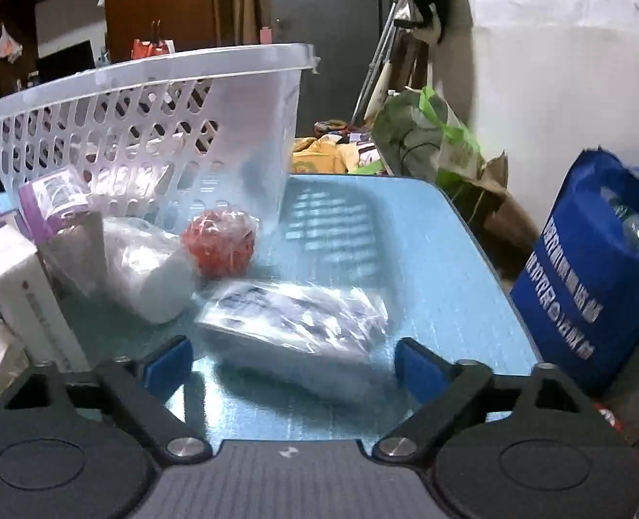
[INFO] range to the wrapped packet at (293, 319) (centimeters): 14
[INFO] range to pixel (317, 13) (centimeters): 211
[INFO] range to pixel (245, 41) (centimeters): 218
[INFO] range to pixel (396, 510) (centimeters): 4
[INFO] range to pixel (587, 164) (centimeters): 42
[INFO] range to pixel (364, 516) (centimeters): 4
